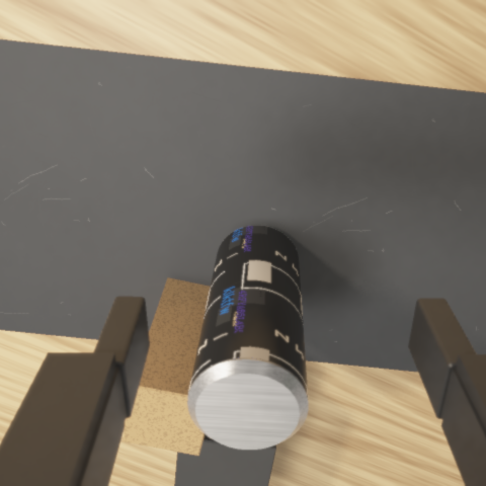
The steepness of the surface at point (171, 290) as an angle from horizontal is 90 deg.
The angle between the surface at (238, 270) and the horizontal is 90 deg.
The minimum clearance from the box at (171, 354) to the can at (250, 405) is 0.2 inches.
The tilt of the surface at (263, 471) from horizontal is 0 deg.
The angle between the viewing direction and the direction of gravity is 28 deg.
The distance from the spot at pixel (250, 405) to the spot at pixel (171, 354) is 3.1 inches.
